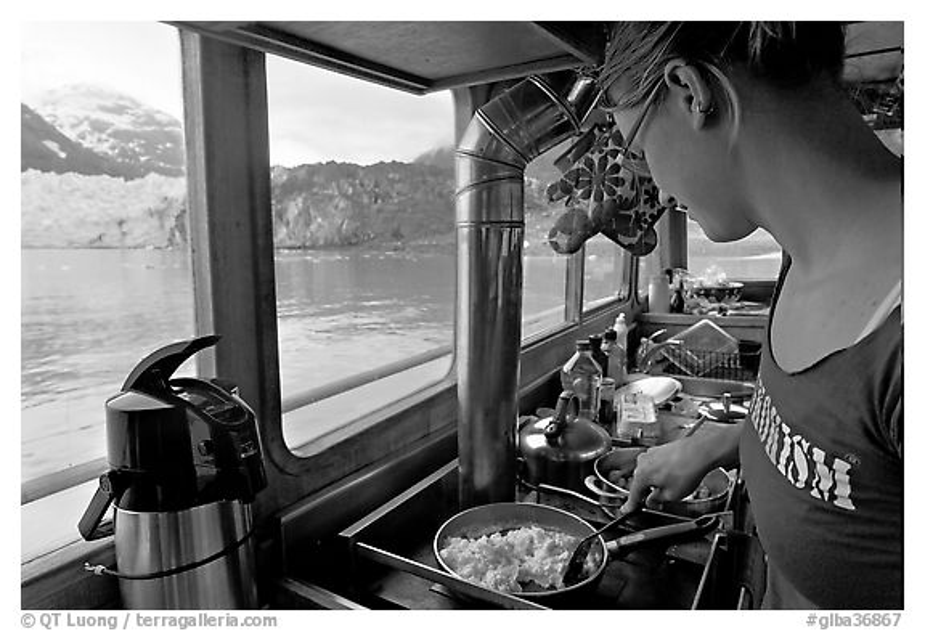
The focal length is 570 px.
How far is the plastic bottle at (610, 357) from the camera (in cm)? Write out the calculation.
Opposite edges: (607, 329), (616, 380)
True span across the view ≈ 19.5 cm
Span in the image = √((616 - 607)² + (380 - 329)²) = 52 px
Distance from the camera = focal length × true span / span in the image = 570 × 19.5 / 52 = 213.8 cm
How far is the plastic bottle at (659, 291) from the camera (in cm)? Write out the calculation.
Opposite edges: (659, 273), (659, 313)
True span across the view ≈ 26.1 cm
Span in the image = 313 - 273 = 40 px
Distance from the camera = focal length × true span / span in the image = 570 × 26.1 / 40 = 371.9 cm
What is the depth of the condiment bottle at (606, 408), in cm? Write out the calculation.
Opposite edges: (610, 377), (609, 432)
True span across the view ≈ 18.2 cm
Span in the image = √((610 - 609)² + (432 - 377)²) = 55 px
Distance from the camera = focal length × true span / span in the image = 570 × 18.2 / 55 = 188.6 cm
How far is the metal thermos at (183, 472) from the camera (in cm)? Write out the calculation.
Opposite edges: (174, 341), (174, 609)
True span across the view ≈ 32.8 cm
Span in the image = 609 - 341 = 268 px
Distance from the camera = focal length × true span / span in the image = 570 × 32.8 / 268 = 69.8 cm
